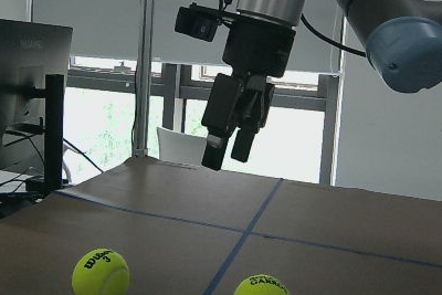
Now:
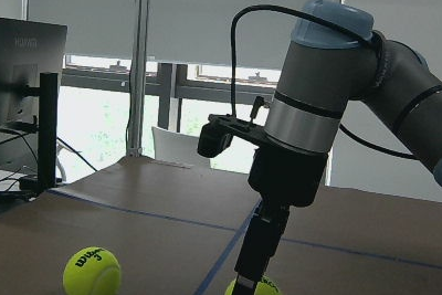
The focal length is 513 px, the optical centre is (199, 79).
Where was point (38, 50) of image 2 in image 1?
[43, 51]
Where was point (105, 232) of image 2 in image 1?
[112, 233]
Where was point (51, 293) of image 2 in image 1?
[60, 294]
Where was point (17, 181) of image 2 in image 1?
[23, 183]
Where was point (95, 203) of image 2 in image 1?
[102, 205]
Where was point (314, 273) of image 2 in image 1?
[322, 274]
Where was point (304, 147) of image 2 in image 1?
moved
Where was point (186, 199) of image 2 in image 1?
[192, 200]
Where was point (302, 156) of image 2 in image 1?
moved
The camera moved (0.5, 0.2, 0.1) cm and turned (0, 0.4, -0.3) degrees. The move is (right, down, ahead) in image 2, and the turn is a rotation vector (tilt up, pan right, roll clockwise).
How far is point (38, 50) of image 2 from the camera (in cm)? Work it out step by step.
Same point in image 1: (43, 51)
Lens distortion: small
With the camera's turn undone = (43, 51) rotated by (0, -0.4, 0.3) degrees = (39, 50)
Disparity in x = 39 − 38 = 1 px, too small to triangulate
Depth ≈ 121.2 cm
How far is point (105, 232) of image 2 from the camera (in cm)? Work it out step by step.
Same point in image 1: (112, 233)
Lens distortion: small
With the camera's turn undone = (112, 233) rotated by (0, -0.4, 0.3) degrees = (108, 233)
Disparity in x = 108 − 105 = 3 px, too small to triangulate
Depth ≈ 84.7 cm
